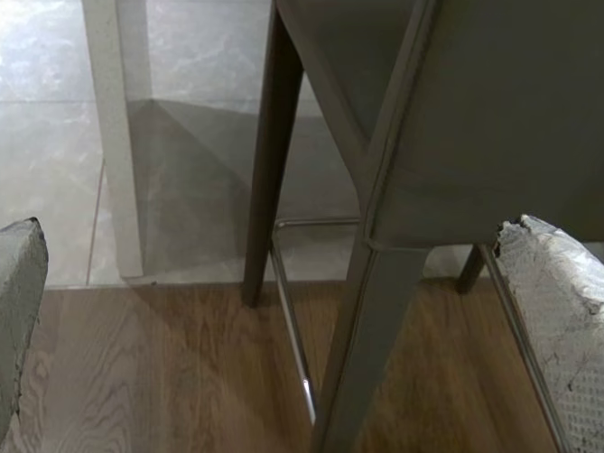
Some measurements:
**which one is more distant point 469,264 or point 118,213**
point 469,264

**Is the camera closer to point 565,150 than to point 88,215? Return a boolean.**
true

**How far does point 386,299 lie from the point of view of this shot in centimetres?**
38 cm

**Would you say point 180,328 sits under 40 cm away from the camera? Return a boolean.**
false

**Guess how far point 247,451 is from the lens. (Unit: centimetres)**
77 cm

